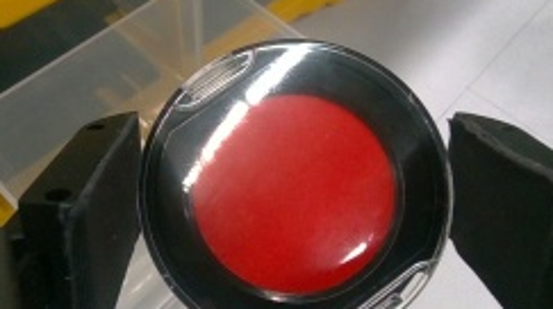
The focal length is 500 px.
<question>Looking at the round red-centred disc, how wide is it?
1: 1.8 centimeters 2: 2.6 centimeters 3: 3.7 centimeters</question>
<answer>3</answer>
